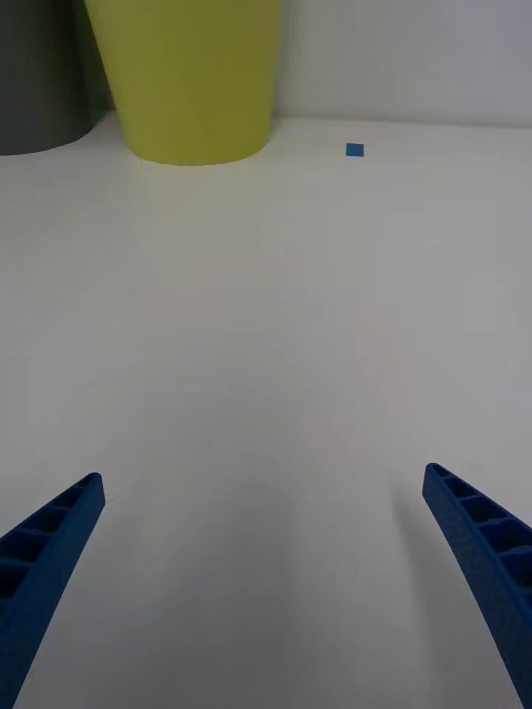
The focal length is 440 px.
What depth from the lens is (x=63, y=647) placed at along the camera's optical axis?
0.463 feet

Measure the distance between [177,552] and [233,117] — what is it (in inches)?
15.30

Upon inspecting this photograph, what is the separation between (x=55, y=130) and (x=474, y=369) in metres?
0.47

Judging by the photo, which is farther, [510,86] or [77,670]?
[510,86]

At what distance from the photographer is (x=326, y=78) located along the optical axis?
0.51 meters

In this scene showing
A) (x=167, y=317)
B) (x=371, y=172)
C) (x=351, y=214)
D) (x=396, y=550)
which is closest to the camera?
(x=396, y=550)

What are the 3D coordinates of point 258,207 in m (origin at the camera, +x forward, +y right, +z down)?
(0.368, -0.002, -0.127)

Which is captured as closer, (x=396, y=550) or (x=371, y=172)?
(x=396, y=550)

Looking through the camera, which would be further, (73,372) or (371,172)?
(371,172)

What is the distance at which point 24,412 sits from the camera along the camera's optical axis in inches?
8.27

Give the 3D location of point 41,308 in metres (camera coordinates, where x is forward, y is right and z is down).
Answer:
(0.267, -0.136, -0.030)

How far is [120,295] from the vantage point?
0.28 m

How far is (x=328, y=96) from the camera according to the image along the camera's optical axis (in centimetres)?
52.7

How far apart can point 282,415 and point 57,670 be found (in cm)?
12.7

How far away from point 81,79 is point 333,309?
41.1cm

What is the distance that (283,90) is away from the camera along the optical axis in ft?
1.73

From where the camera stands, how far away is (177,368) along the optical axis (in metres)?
0.23

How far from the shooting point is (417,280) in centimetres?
29.3

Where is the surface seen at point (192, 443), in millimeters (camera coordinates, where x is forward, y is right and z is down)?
(199, -31, 39)

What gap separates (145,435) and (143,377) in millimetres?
38

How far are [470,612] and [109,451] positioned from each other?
0.15 m

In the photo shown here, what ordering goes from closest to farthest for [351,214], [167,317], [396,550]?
[396,550] → [167,317] → [351,214]

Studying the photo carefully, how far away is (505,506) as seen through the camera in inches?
7.00
